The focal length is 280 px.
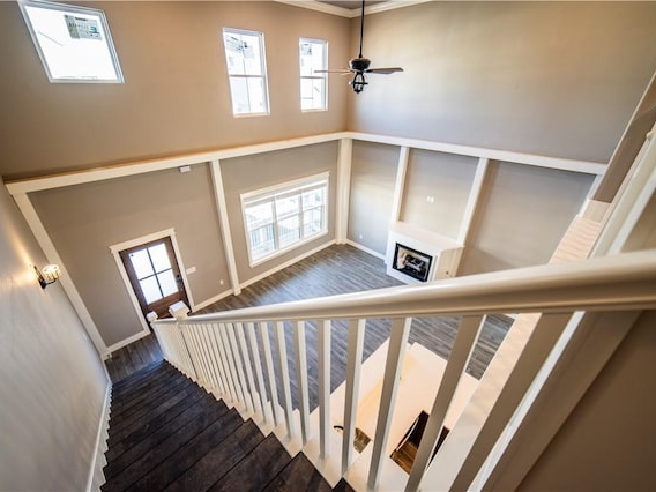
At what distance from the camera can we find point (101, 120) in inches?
140

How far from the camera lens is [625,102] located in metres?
3.72

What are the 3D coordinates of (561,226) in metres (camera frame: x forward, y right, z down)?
(4.55, 3.68, -0.30)

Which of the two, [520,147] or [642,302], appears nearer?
[642,302]

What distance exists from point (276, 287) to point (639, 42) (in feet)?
21.7

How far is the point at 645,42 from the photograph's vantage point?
3.48 meters

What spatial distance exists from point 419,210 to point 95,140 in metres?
5.78

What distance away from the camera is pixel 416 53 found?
17.2 ft

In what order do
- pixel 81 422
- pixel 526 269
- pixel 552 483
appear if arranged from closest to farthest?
pixel 526 269
pixel 552 483
pixel 81 422

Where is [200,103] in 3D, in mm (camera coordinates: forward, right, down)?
(4347, -2040, -2271)

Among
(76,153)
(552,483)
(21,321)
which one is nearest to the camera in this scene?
(552,483)

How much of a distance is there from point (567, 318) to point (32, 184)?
15.8ft

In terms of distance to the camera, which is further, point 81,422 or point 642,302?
point 81,422

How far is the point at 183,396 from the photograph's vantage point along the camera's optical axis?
9.18ft

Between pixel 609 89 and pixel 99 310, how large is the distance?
25.8 feet

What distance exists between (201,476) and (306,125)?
19.5 feet

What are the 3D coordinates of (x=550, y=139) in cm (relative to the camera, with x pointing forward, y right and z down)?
(434, 334, -161)

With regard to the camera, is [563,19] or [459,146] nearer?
[563,19]

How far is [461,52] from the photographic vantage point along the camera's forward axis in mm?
4779

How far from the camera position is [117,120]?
12.1 feet

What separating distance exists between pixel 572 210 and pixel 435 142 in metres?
2.44

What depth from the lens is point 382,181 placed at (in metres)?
6.65

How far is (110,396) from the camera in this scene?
11.0 feet
